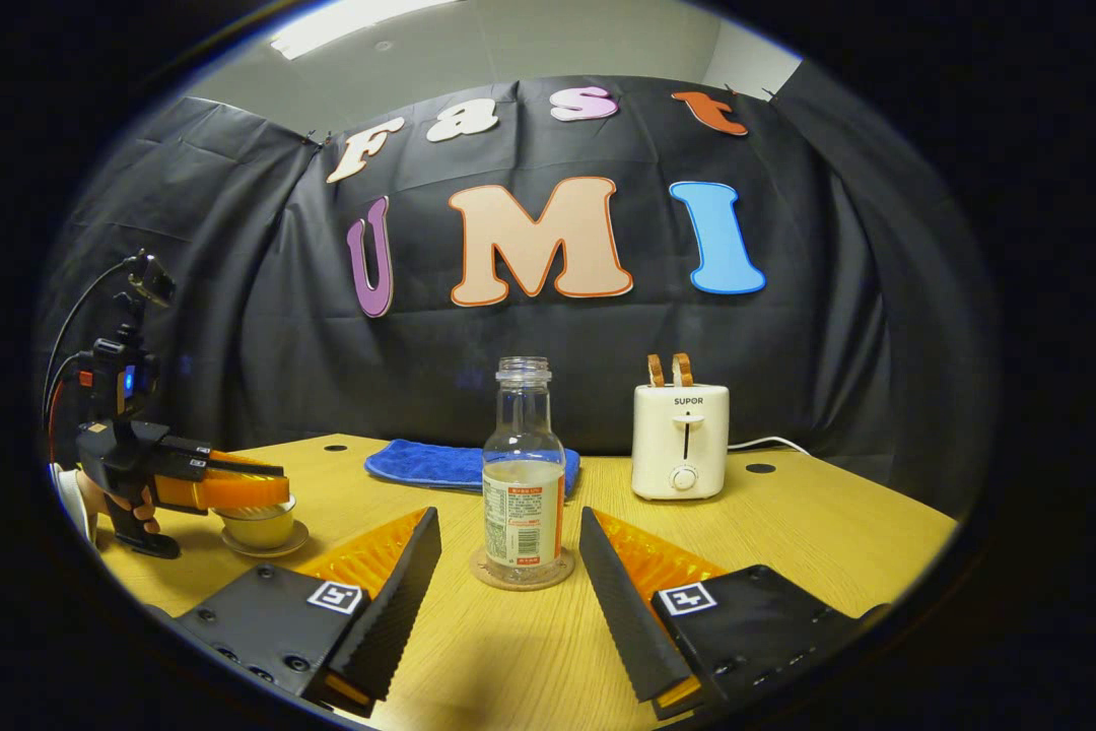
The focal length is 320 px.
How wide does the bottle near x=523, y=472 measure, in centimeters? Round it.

~6 cm.

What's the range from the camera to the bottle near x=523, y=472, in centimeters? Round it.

~20 cm.

